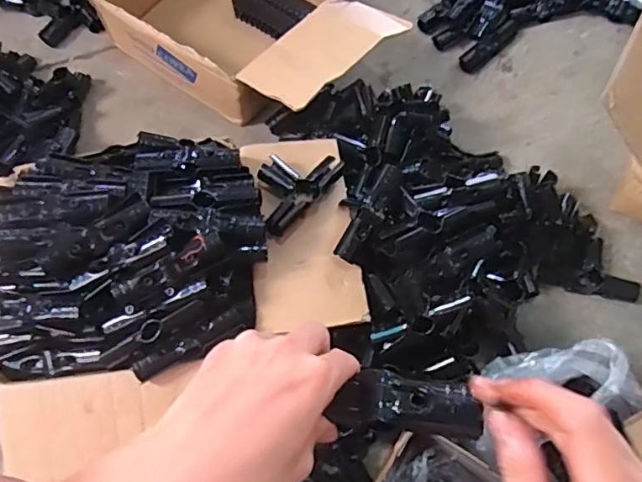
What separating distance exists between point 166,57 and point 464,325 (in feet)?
2.001

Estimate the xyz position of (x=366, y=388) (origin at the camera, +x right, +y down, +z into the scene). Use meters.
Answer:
(0.030, 0.096, 0.367)

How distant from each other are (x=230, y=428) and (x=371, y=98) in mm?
683

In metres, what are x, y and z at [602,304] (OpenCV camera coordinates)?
(0.406, 0.090, 0.805)

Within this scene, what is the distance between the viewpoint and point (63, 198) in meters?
0.626

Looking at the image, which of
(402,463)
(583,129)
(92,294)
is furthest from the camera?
(583,129)

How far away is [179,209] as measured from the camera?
0.628m

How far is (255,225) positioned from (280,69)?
0.884 feet

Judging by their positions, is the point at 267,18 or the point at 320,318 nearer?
the point at 320,318

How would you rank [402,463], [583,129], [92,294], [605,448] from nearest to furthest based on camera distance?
[605,448]
[92,294]
[402,463]
[583,129]

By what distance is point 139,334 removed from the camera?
0.607 meters

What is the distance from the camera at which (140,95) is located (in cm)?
93.8

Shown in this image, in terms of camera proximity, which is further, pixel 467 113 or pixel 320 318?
pixel 467 113

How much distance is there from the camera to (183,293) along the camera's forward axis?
0.600m

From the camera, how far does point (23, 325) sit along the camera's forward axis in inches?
23.83

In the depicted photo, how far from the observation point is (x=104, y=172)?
679 mm

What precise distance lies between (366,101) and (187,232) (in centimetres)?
39.3

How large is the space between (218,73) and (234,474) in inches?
25.63

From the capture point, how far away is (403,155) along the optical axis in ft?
2.738

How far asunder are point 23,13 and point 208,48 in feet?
1.273

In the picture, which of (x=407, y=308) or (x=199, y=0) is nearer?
(x=407, y=308)

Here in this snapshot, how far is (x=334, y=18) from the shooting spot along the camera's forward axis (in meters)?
0.812

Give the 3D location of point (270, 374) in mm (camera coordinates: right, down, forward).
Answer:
(-28, 72, 300)
